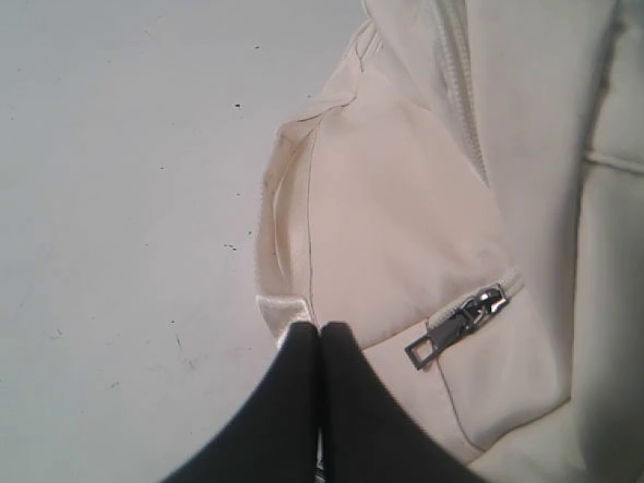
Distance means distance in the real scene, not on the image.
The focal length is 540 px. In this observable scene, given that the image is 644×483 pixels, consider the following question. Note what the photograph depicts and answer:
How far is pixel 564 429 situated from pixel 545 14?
109 mm

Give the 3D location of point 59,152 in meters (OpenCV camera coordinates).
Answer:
(-0.190, -0.065, 0.387)

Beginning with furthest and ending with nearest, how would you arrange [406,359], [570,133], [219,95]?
[219,95] > [406,359] > [570,133]

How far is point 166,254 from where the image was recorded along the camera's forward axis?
31.9cm

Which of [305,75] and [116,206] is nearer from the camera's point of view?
[116,206]

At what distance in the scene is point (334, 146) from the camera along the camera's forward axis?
0.31 m

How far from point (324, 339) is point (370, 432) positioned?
0.03 meters

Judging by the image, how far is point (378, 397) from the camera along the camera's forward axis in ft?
0.28

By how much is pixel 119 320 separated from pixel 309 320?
0.11m

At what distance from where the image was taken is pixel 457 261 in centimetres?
21.4

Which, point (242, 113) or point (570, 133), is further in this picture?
point (242, 113)

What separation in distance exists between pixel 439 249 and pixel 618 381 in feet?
0.32

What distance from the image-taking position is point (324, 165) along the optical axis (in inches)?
12.01

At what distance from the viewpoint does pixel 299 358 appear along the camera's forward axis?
98 mm

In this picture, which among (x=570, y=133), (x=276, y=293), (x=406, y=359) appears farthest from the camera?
(x=276, y=293)

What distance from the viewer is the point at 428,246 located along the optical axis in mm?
227

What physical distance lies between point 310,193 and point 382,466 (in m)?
0.24

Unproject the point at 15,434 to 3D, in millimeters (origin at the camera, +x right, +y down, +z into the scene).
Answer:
(-137, 86, 244)

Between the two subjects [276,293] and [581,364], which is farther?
[276,293]

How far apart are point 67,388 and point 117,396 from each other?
0.03 m

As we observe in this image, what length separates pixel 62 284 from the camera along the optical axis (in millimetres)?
302

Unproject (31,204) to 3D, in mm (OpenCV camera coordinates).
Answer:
(-188, -24, 347)

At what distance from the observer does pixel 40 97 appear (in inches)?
17.26
